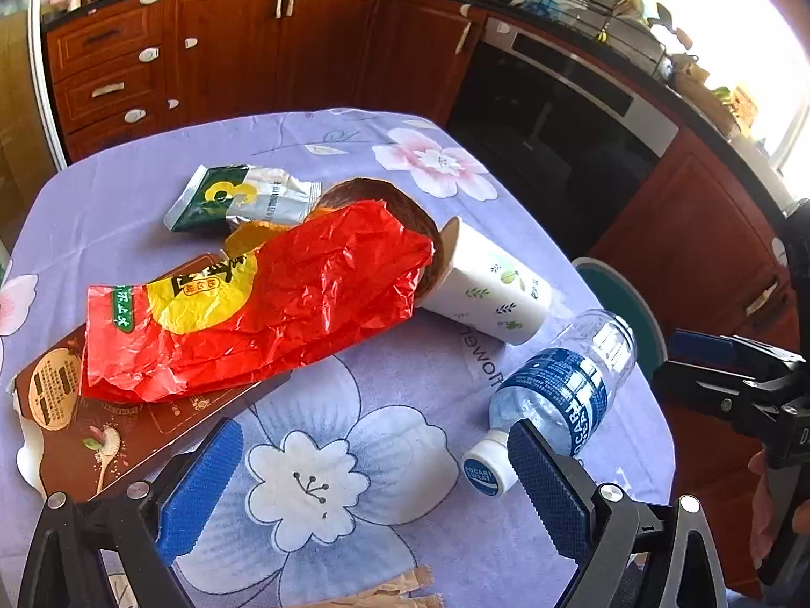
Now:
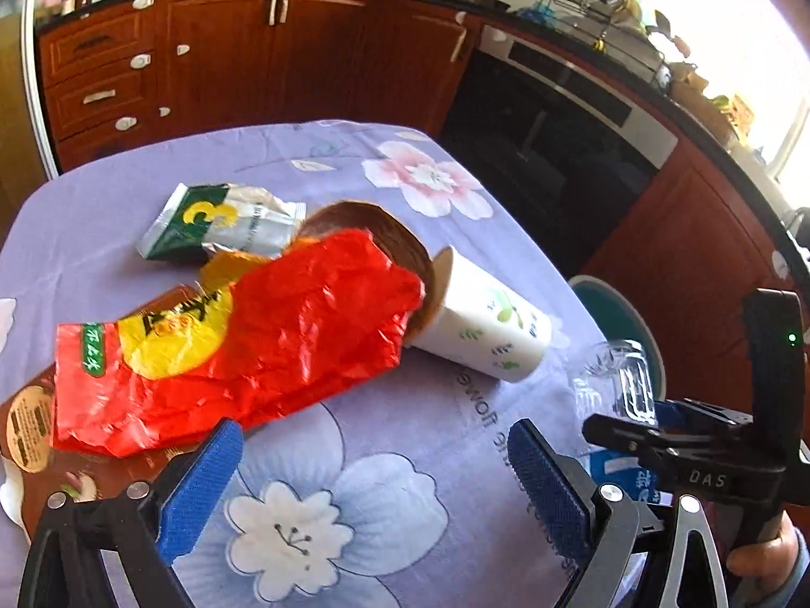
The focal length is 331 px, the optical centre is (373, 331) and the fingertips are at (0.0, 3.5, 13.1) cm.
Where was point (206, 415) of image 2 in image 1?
[232, 364]
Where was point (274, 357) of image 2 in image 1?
[297, 310]
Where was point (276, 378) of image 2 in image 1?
[300, 328]
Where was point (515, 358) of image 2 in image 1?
[518, 318]
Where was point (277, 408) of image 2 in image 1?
[300, 357]
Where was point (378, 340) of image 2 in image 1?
[393, 294]
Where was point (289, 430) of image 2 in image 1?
[308, 383]
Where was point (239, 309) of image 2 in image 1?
[264, 270]
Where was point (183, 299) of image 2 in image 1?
[209, 264]
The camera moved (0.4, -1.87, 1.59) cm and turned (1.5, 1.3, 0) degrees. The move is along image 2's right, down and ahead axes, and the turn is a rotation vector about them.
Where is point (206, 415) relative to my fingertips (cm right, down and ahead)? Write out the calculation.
In image 1: (232, 364)
Lens distortion: too large to triangulate
Estimated depth ≈ 13.4 cm
Right of the camera ≈ -7.6 cm
Down from the camera ≈ 3.9 cm
Offset = (right, down, depth) - fingertips = (-7.6, 3.9, 13.4) - (0.0, 3.5, 13.1) = (-7.6, 0.4, 0.3) cm
Between the fingers? no
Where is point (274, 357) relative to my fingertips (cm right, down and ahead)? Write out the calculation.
In image 1: (297, 310)
Lens distortion: small
Without the rotation = (297, 310) rotated by (-1.5, -1.3, 0) degrees = (289, 319)
Disparity in y = 319 - 357 = -38 px
Pixels from centre = 319 - 331 = -12 px
Depth = (focal length * move down - pixels from centre * move ahead) / disparity = (331 * (-1.87) - (-12) * 1.59) / (-38) = (-618.97 - (-19.08)) / (-38) = -599.89 / (-38) = 15.8 cm
Right of the camera ≈ -4.9 cm
Down from the camera ≈ 1.3 cm
Offset = (right, down, depth) - fingertips = (-4.9, 1.3, 15.8) - (0.0, 3.5, 13.1) = (-4.9, -2.2, 2.7) cm
Between the fingers? no
